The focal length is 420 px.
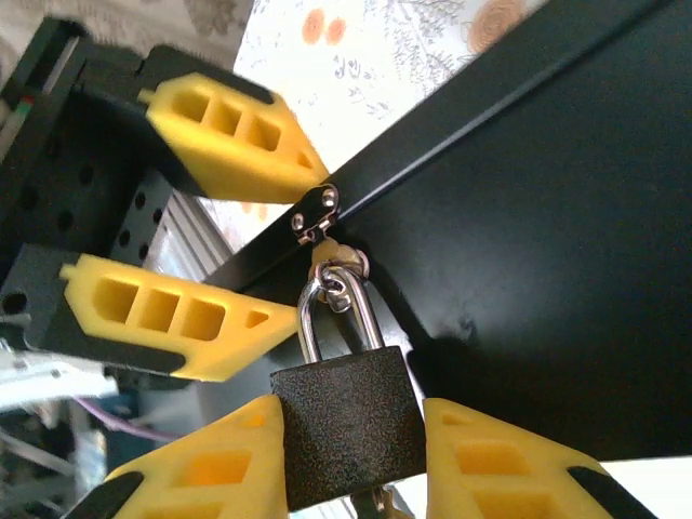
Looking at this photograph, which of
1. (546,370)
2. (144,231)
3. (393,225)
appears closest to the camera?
(546,370)

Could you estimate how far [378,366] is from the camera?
9.5cm

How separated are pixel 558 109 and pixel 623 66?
12 millimetres

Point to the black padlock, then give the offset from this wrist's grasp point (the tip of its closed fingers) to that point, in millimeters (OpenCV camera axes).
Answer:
[346, 427], offset (-2, -1, -5)

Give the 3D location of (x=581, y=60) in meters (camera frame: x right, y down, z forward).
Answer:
(0.044, -0.038, 0.079)

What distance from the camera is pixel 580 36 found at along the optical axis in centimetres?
7.9

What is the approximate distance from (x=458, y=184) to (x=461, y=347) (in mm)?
38

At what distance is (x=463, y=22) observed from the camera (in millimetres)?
301

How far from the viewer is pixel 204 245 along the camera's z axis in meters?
0.58

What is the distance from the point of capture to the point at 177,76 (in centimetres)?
12.8

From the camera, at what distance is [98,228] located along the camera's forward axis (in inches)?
5.67

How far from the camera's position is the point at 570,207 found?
0.08m

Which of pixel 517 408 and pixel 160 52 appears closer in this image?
pixel 517 408

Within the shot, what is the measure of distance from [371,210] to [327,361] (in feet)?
0.14

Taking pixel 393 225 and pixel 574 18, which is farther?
pixel 393 225

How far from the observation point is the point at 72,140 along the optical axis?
4.91 inches

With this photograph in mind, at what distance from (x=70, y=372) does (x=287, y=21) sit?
1.347 feet

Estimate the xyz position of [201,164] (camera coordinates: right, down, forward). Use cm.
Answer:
(-5.1, -3.2, 14.4)
